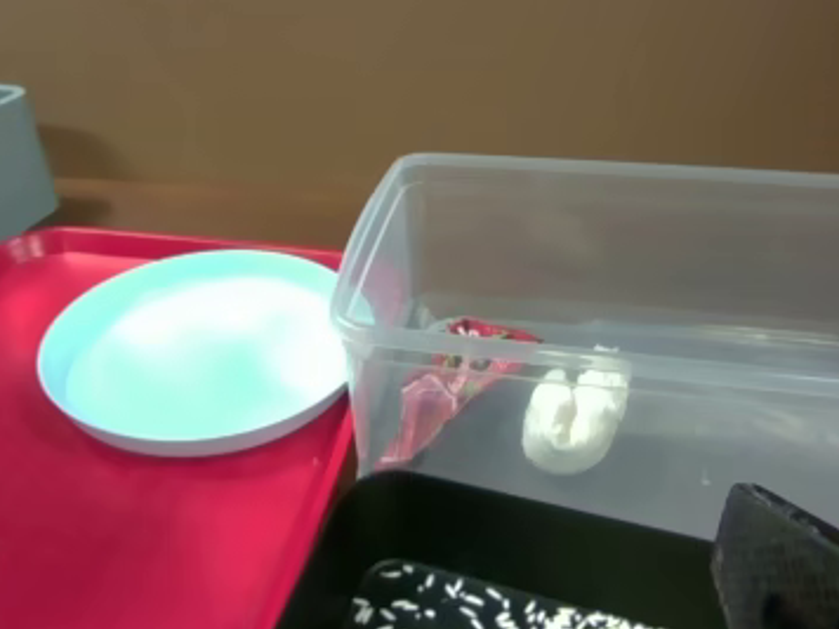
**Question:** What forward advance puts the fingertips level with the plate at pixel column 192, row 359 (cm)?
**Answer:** ~29.6 cm

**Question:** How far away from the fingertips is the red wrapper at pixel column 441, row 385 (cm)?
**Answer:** ~19.4 cm

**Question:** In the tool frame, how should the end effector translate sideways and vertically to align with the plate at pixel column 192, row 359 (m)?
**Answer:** Left 0.091 m; down 0.173 m

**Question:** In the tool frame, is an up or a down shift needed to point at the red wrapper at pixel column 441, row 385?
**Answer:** Down

